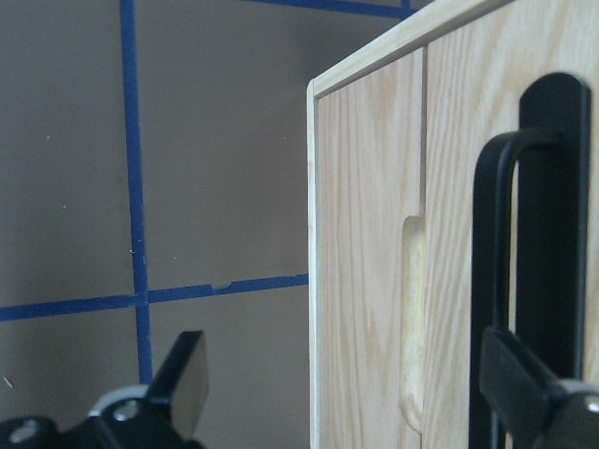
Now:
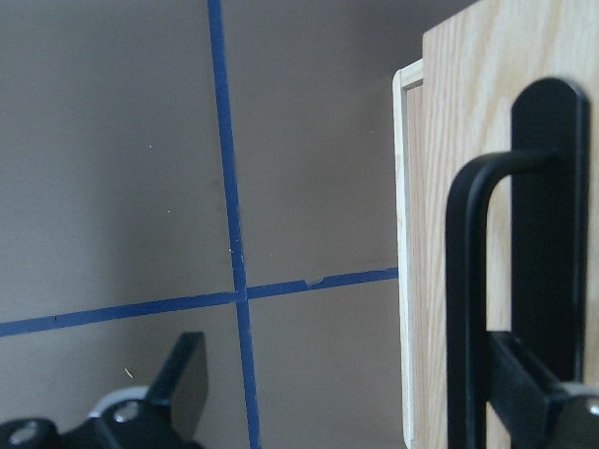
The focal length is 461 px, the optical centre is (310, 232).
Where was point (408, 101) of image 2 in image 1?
[320, 110]
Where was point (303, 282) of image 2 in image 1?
[209, 286]
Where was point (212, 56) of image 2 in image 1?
[121, 50]
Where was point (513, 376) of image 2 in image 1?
on the gripper
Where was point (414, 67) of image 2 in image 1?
[324, 76]
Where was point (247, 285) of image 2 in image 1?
[148, 288]
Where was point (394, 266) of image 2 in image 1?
[304, 272]
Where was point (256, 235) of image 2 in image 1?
[160, 236]
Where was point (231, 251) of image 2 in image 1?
[133, 252]
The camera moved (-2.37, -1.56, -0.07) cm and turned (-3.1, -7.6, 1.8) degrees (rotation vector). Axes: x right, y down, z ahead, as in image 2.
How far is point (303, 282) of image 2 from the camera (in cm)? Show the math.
Same point in image 1: (209, 286)
Lens distortion: small
Without the rotation = (209, 286) rotated by (3.1, 7.6, -1.8) degrees = (273, 262)
Parallax in x = 273 − 303 = -30 px
Pixels from centre = 273 − 310 = -37 px
Depth = (focal length × move right − pixels from centre × move ahead) ÷ parallax = (461 × (-2.37) − (-37) × (-0.07)) ÷ (-30) = (-1092.57 − 2.59) ÷ (-30) = -1095.16 ÷ (-30) = 36.5 cm
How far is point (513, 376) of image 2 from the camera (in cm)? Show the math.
Same point in image 1: it moves with the camera, so can't triangulate
Depth ≈ 12.1 cm
